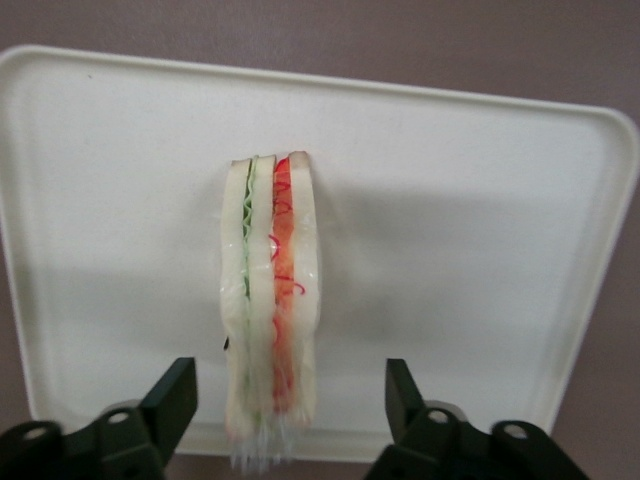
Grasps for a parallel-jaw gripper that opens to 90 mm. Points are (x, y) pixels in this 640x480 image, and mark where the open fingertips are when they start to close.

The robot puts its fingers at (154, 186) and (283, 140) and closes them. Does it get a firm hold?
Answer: No

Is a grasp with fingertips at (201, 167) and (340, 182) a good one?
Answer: No

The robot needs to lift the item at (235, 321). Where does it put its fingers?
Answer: [[211, 300], [338, 296]]

